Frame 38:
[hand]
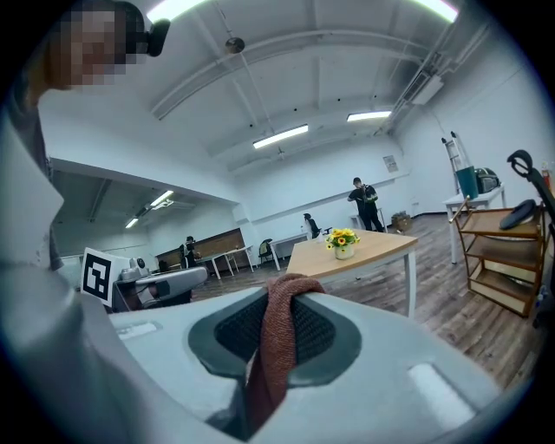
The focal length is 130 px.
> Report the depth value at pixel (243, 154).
3.37 m
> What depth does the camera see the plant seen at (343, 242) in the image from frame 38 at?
0.65 m
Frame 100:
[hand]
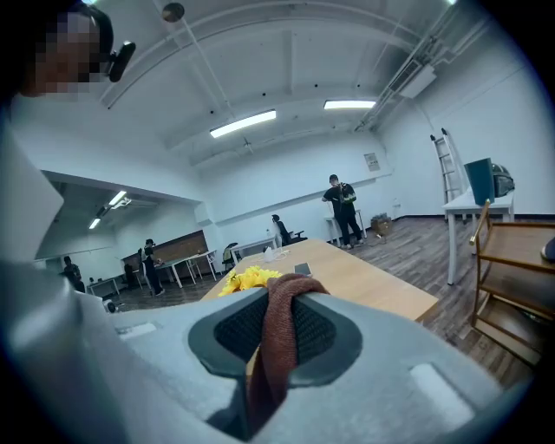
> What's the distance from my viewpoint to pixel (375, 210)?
3.24 m
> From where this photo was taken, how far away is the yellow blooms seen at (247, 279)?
0.30 m
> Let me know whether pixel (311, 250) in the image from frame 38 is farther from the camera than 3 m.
no
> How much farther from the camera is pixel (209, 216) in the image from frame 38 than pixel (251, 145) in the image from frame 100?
1.36 m
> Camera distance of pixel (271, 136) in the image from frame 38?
2.34 m
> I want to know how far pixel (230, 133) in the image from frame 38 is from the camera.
2.56 m
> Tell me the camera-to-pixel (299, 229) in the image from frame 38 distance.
3.89 m
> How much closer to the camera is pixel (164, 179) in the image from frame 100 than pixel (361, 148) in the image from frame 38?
1.33 m
